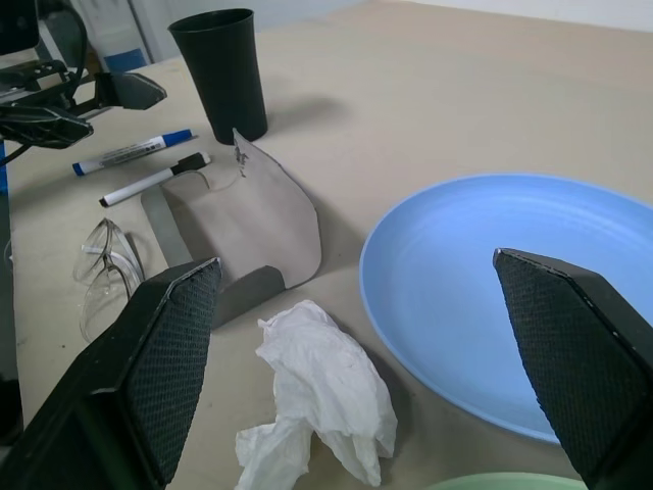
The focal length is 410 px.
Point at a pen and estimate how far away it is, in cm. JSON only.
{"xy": [198, 160], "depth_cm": 40.3}
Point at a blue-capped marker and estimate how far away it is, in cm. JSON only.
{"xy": [116, 157], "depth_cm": 43.8}
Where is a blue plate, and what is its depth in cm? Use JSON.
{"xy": [430, 283], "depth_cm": 25.0}
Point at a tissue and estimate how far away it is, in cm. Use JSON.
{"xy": [332, 393], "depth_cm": 17.3}
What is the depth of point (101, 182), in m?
0.417
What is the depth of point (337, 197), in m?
0.341
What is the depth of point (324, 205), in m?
0.334
